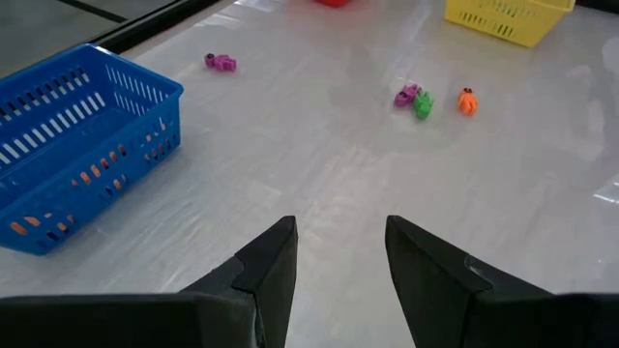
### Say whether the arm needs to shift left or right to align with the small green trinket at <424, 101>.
right

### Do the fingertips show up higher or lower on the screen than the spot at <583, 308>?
higher

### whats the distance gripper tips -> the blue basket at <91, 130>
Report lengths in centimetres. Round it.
25 centimetres

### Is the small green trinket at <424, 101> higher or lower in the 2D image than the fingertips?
higher

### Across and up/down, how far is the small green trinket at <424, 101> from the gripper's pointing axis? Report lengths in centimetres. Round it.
right 10 centimetres; up 2 centimetres

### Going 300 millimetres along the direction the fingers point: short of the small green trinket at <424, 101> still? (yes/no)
no

